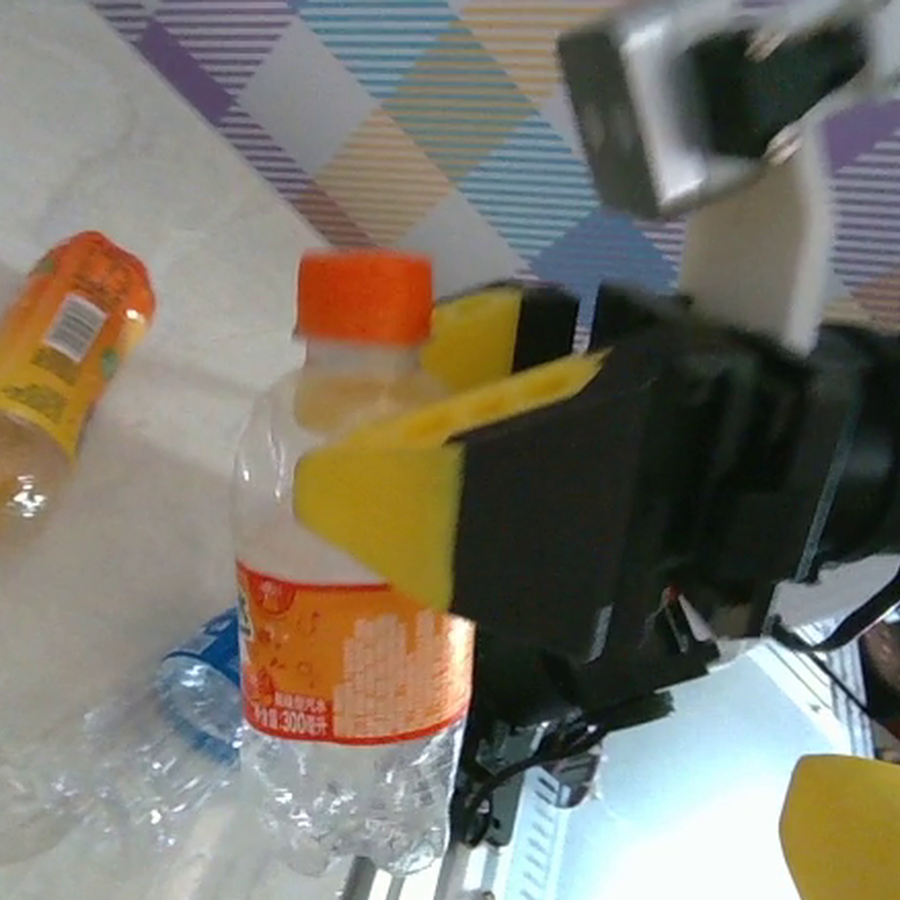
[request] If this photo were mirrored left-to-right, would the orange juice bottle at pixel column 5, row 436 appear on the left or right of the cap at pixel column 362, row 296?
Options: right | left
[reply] right
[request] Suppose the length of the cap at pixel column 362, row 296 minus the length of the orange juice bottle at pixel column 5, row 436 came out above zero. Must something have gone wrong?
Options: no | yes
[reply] yes
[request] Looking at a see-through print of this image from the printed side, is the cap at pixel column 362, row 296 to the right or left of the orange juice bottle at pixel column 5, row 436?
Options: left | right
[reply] right
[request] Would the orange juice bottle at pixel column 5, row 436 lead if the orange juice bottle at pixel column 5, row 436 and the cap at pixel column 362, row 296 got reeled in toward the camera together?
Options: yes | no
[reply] no
